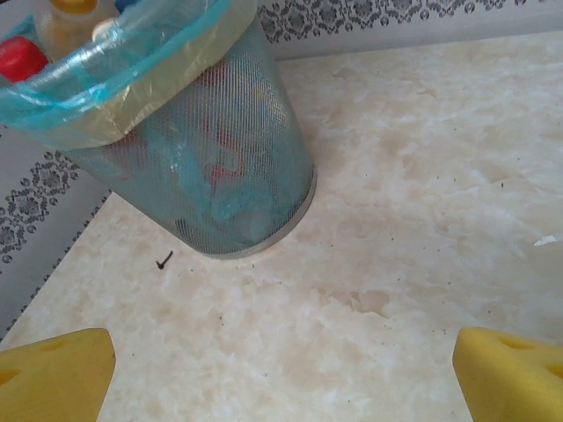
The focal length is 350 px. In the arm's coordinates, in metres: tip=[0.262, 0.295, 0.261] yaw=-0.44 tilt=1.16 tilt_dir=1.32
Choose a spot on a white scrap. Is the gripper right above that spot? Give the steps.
White scrap: pixel (545, 239)
Spot straight below the gripper: below the image
Gap right in the image ≈ 0.158 m
Gap up in the image ≈ 0.147 m
Image right, in the arm's axes = (cos(yaw), sin(yaw)) = (cos(-0.44), sin(-0.44)) = (0.905, -0.426)
Image up, in the arm's axes = (-sin(yaw), cos(yaw)) = (0.426, 0.905)
Move = gap right · image right + gap up · image up = 0.158 · (0.905, -0.426) + 0.147 · (0.426, 0.905) = (0.206, 0.066) m
Goal = tip + move = (0.262, 0.295) + (0.206, 0.066) = (0.468, 0.361) m
Distance to move = √(0.206² + 0.066²) = 0.216 m
Lined up (within 0.02 m)? 0.216 ≥ 0.02, so no
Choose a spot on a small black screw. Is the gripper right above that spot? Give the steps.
Small black screw: pixel (163, 264)
Spot straight below the gripper: below the image
Gap right in the image ≈ -0.281 m
Gap up in the image ≈ 0.215 m
Image right, in the arm's axes = (cos(yaw), sin(yaw)) = (cos(-0.44), sin(-0.44)) = (0.905, -0.426)
Image up, in the arm's axes = (-sin(yaw), cos(yaw)) = (0.426, 0.905)
Move = gap right · image right + gap up · image up = -0.281 · (0.905, -0.426) + 0.215 · (0.426, 0.905) = (-0.163, 0.314) m
Goal = tip + move = (0.262, 0.295) + (-0.163, 0.314) = (0.099, 0.609) m
Distance to move = √((-0.163)² + 0.314²) = 0.354 m
Lined up (within 0.02 m)? 0.354 ≥ 0.02, so no
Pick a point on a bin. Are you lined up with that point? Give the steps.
Bin: pixel (220, 176)
Spot straight below the gripper: below the image
Gap right in the image ≈ -0.109 m
Gap up in the image ≈ 0.201 m
Image right, in the arm's axes = (cos(yaw), sin(yaw)) = (cos(-0.44), sin(-0.44)) = (0.905, -0.426)
Image up, in the arm's axes = (-sin(yaw), cos(yaw)) = (0.426, 0.905)
Move = gap right · image right + gap up · image up = -0.109 · (0.905, -0.426) + 0.201 · (0.426, 0.905) = (-0.013, 0.228) m
Goal = tip + move = (0.262, 0.295) + (-0.013, 0.228) = (0.249, 0.523) m
Distance to move = √((-0.013)² + 0.228²) = 0.228 m
Lined up (within 0.02 m)? 0.228 ≥ 0.02, so no
